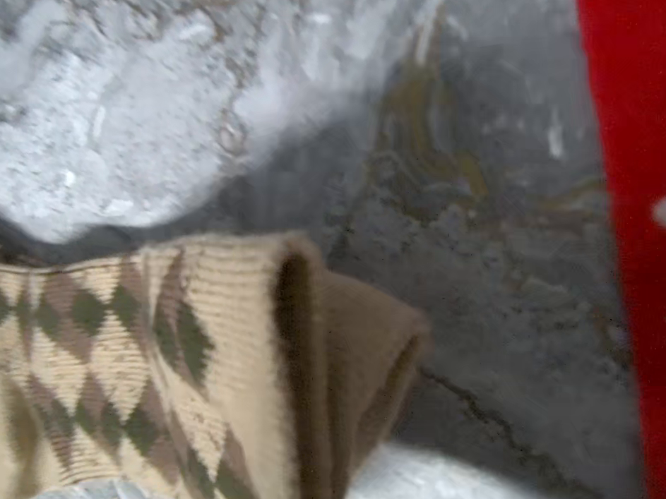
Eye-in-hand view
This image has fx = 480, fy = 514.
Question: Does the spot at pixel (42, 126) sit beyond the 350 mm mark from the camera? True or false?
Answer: False

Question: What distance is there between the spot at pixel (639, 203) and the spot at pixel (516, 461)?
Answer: Around 54 mm.

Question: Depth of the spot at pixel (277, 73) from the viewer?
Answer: I'd estimate 115 mm.

